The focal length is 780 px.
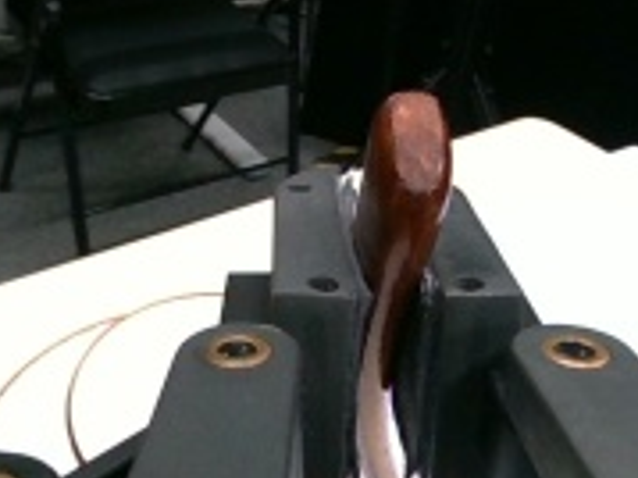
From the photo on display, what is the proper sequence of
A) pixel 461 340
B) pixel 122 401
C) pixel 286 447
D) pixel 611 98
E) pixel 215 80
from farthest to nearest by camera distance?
pixel 611 98 > pixel 215 80 > pixel 122 401 > pixel 461 340 > pixel 286 447

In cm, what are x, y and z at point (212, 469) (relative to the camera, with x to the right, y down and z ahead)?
(-0.8, 1.8, 6.0)

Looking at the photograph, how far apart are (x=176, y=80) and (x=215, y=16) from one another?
20.5 cm

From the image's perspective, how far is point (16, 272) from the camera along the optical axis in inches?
56.08

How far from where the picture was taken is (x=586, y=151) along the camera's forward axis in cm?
68.5

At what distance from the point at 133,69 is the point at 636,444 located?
1151 millimetres

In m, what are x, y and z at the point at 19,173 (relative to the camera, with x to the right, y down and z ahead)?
(-0.651, -0.143, 1.670)

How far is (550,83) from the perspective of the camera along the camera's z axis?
1.421m

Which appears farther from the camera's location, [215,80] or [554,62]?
[554,62]

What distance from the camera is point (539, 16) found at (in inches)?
54.85

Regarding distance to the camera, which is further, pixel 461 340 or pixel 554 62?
pixel 554 62

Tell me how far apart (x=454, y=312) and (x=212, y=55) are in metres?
1.182

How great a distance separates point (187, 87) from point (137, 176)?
1.700ft

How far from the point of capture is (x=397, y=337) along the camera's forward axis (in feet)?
0.298

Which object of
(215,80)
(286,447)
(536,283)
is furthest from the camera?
(215,80)

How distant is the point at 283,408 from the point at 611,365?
32 mm

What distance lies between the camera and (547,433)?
0.223 ft

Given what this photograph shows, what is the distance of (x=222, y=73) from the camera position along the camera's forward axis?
1.209 meters

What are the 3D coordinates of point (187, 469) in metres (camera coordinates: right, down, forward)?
(-0.010, 0.018, 0.060)

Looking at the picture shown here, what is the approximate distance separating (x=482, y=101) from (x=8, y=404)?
1336mm

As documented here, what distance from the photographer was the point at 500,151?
26.28 inches

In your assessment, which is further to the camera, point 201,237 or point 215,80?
point 215,80

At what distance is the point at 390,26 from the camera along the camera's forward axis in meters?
1.461
